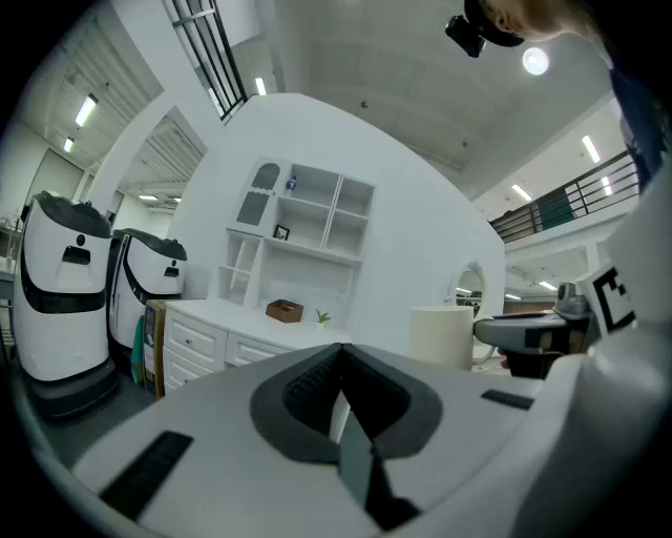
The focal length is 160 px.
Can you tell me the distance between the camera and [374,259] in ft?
4.350

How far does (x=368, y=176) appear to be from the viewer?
4.693 ft

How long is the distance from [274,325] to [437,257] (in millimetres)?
1501

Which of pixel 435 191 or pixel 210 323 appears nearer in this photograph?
pixel 210 323

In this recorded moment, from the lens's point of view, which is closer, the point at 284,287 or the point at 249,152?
the point at 284,287

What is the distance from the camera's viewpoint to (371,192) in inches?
48.01

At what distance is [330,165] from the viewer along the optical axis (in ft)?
4.631

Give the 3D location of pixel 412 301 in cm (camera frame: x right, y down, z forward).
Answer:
(66.5, 29.4, 131.6)

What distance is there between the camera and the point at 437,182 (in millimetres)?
1533

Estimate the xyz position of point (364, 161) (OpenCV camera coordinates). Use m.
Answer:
(0.288, -1.110, 1.456)

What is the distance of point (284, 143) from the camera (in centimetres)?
142.2

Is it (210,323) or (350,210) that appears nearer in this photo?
(210,323)

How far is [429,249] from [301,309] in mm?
1273

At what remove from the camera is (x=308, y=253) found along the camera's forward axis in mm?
1212

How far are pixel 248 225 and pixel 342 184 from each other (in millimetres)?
798

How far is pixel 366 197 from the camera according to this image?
130.8 cm

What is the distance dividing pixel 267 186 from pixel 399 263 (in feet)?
4.052

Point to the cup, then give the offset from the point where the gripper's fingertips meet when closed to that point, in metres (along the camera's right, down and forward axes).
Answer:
[442, 334], offset (0.120, 0.028, 0.054)
